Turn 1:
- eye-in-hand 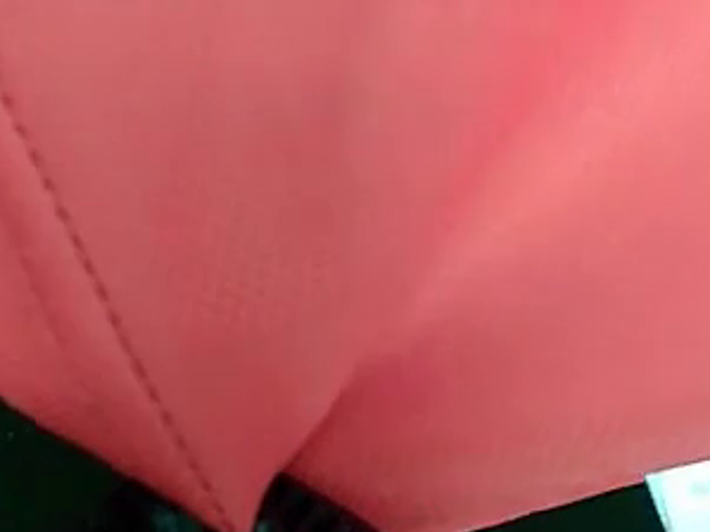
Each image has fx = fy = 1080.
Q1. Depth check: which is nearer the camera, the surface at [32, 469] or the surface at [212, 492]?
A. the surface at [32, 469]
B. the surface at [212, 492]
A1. B. the surface at [212, 492]

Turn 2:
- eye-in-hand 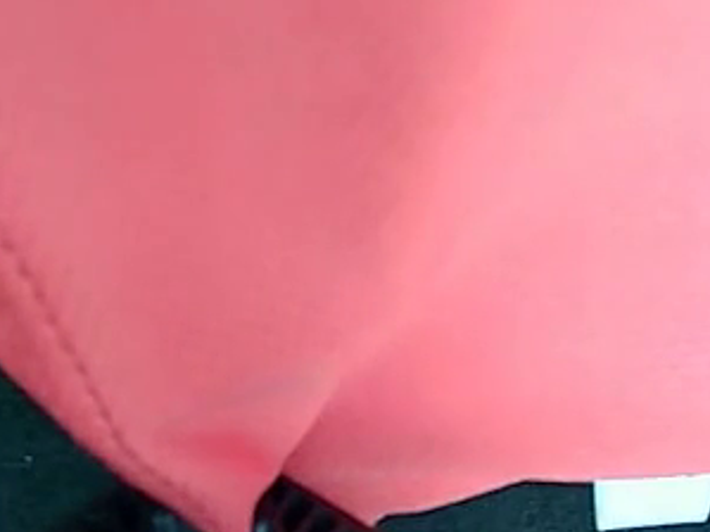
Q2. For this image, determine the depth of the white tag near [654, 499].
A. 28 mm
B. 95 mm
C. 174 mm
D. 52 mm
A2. C. 174 mm

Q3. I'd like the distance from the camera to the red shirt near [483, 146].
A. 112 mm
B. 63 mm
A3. A. 112 mm

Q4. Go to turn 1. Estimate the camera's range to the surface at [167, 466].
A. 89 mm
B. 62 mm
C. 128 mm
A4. C. 128 mm

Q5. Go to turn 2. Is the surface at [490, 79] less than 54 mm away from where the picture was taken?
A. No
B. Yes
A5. A. No

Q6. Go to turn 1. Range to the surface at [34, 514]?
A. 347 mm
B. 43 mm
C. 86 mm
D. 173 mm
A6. D. 173 mm

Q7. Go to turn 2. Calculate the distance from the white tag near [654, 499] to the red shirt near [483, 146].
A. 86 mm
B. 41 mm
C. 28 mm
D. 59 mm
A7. A. 86 mm

